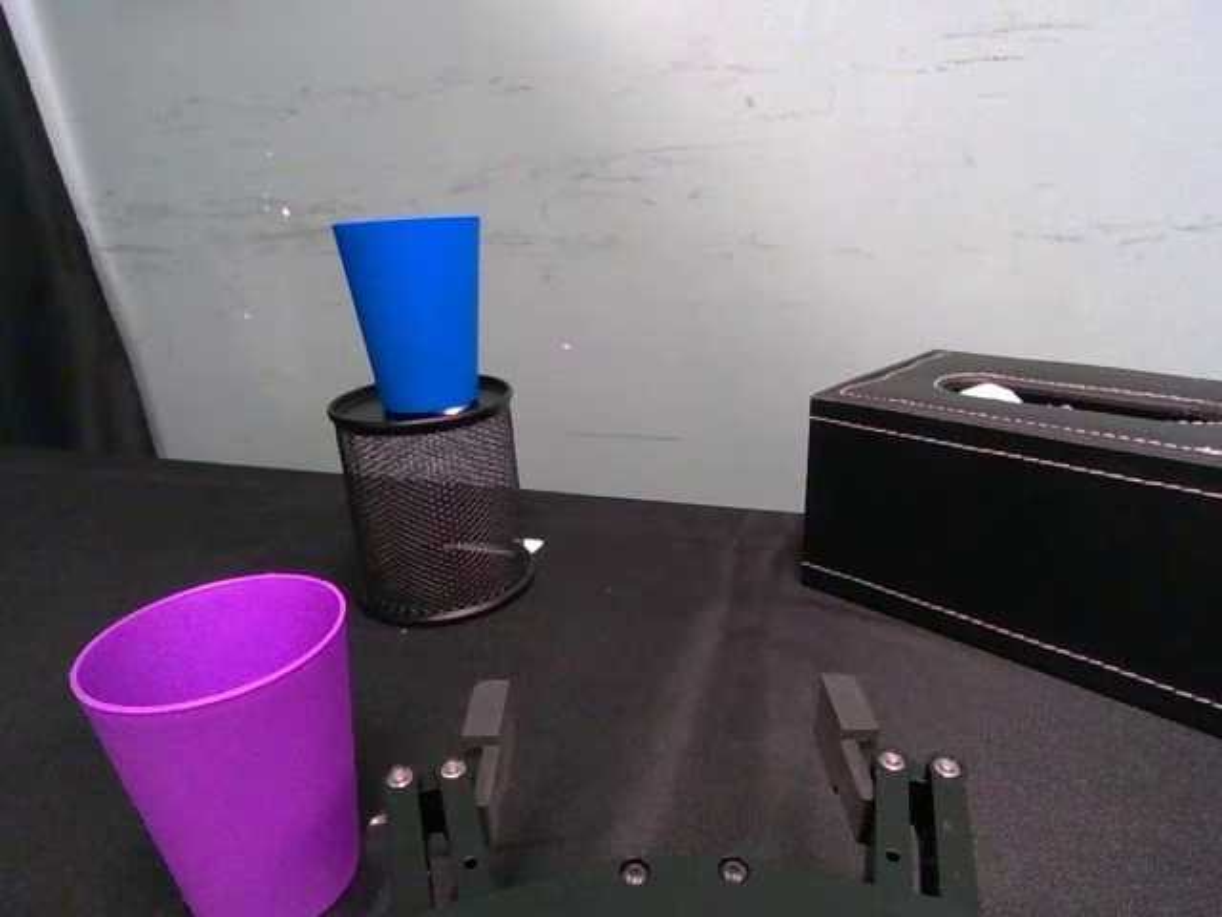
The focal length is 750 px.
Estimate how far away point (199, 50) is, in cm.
79.3
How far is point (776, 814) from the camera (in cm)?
23.3
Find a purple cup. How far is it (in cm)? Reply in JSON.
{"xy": [210, 759], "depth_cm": 16.4}
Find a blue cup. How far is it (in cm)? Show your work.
Position in the image: (409, 266)
Edge pixels: (358, 315), (476, 315)
Span in pixels = 476 - 358 = 118 px
Real span ≈ 5.0 cm
Distance from the camera = focal length · real span / span in pixels = 750 · 5.0 / 118 = 31.8 cm
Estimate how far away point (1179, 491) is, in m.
0.245
